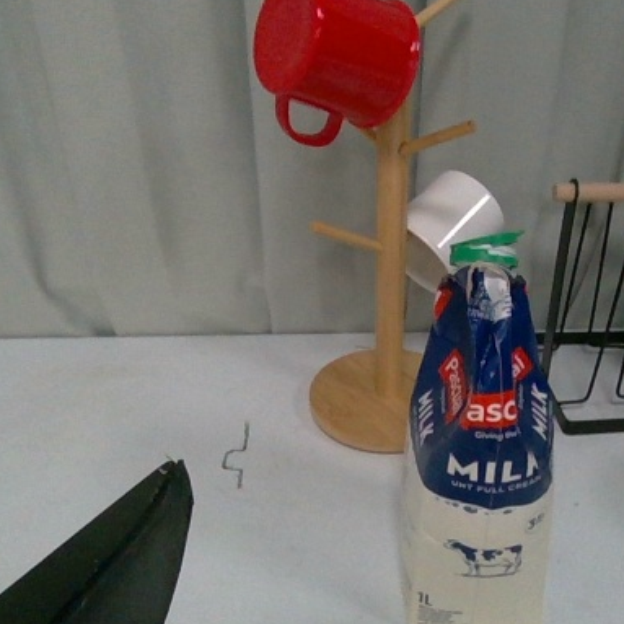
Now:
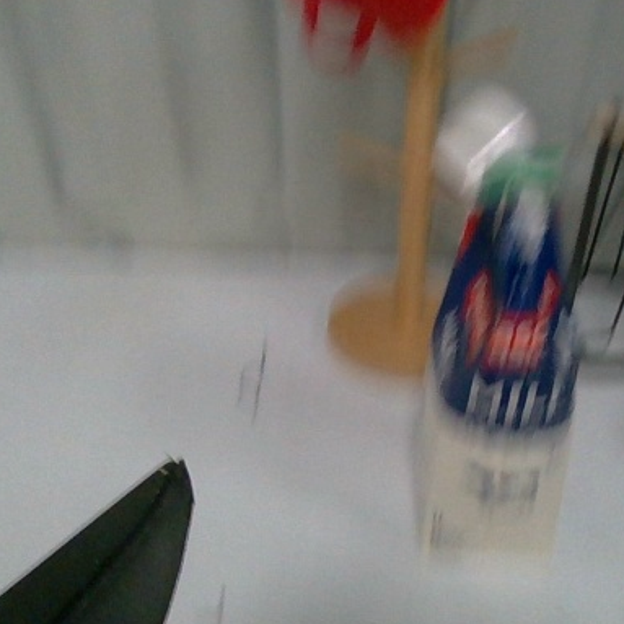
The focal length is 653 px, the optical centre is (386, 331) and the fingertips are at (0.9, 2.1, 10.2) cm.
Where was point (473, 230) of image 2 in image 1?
[443, 312]
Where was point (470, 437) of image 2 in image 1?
[450, 514]
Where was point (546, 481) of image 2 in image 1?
[529, 555]
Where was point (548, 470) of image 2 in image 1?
[530, 543]
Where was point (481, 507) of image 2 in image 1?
[467, 584]
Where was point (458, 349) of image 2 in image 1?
[435, 427]
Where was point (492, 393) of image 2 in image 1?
[469, 470]
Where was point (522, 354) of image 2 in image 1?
[495, 431]
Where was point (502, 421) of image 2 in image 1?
[481, 496]
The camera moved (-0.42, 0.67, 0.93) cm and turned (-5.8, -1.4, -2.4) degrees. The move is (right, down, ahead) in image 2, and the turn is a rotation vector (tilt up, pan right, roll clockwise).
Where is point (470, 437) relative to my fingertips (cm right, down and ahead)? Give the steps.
Match in image 1: (450, 514)
Lens distortion: small
Corrected for the turn = (450, 514) rotated by (5.8, 1.4, 2.4) degrees = (458, 448)
Disparity in x = 458 - 470 = -12 px
Pixels from centre = 458 - 386 = 72 px
Depth = (focal length * move right - pixels from centre * move ahead) / disparity = (653 * (-0.42) - 72 * 0.93) / (-12) = (-274.26 - 66.96) / (-12) = -341.22 / (-12) = 28.4 cm
Right of the camera = (x - centre x) * depth / focal length = (470 - 386) * 28.4 / 653 = 3.7 cm
Down from the camera = (y - centre y) * depth / focal length = (437 - 331) * 28.4 / 653 = 4.6 cm
From the fingertips = (right, down, depth) - fingertips = (3.7, 4.6, 28.4) - (0.9, 2.1, 10.2) = (2.8, 2.5, 18.2) cm
Would the fingertips close on that exact spot? no
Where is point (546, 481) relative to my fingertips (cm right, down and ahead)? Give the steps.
Match in image 1: (529, 555)
Lens distortion: small
Corrected for the turn = (529, 555) rotated by (5.8, 1.4, 2.4) degrees = (533, 490)
Disparity in x = 533 - 546 = -13 px
Pixels from centre = 533 - 386 = 147 px
Depth = (focal length * move right - pixels from centre * move ahead) / disparity = (653 * (-0.42) - 147 * 0.93) / (-13) = (-274.26 - 136.71) / (-13) = -410.97 / (-13) = 31.6 cm
Right of the camera = (x - centre x) * depth / focal length = (546 - 386) * 31.6 / 653 = 7.7 cm
Down from the camera = (y - centre y) * depth / focal length = (481 - 331) * 31.6 / 653 = 7.3 cm
From the fingertips = (right, down, depth) - fingertips = (7.7, 7.3, 31.6) - (0.9, 2.1, 10.2) = (6.8, 5.2, 21.4) cm
Would the fingertips close on that exact spot? no
